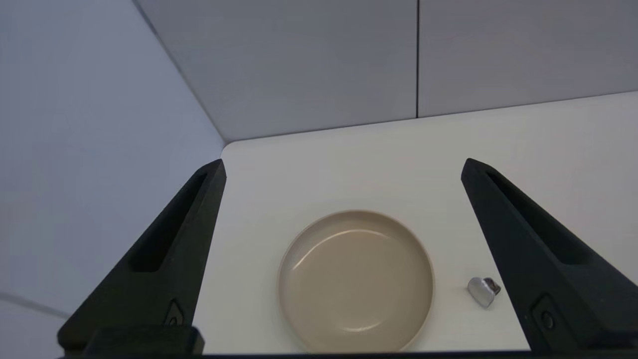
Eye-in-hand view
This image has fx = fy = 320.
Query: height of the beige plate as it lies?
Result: 0.9 in
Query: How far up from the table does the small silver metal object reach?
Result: 1.1 in
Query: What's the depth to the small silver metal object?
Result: 15.5 in
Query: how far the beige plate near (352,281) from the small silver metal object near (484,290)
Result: 6.7 in
